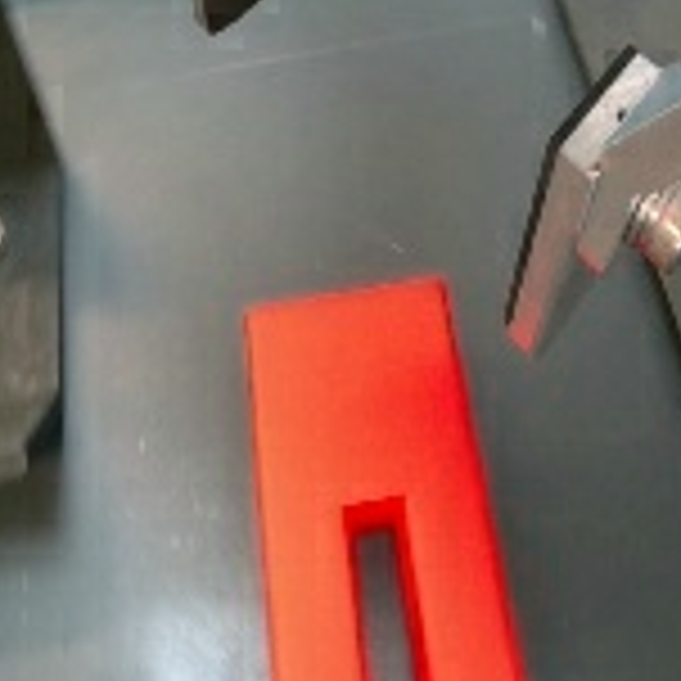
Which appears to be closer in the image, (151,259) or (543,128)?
(151,259)

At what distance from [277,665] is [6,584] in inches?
3.44

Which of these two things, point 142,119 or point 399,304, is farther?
point 142,119

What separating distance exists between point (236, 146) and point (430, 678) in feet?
0.524

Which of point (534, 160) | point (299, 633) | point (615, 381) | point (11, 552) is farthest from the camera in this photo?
point (534, 160)

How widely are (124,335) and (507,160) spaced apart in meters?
0.150

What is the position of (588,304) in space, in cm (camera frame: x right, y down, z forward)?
(8.7, -1.0, 24.8)

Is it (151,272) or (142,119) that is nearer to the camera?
(151,272)

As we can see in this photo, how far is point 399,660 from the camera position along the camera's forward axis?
20.7 cm

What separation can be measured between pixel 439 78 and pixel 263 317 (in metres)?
0.119

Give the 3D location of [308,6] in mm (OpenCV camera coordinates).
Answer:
(-13, -108, 294)

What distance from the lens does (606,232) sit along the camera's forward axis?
116 mm

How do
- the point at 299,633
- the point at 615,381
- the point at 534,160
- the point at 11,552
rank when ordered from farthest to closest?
the point at 534,160, the point at 615,381, the point at 11,552, the point at 299,633

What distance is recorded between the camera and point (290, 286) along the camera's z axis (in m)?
0.247

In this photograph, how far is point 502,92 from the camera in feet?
0.921

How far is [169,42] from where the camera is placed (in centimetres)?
28.6

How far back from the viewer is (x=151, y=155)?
0.266m

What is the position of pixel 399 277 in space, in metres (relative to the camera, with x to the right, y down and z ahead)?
(0.021, -0.017, 0.250)

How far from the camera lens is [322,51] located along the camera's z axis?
0.286 metres

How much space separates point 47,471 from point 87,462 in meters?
0.012

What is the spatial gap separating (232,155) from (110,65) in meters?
0.063

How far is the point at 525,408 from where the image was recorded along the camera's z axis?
0.768 feet

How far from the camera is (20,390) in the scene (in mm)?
224
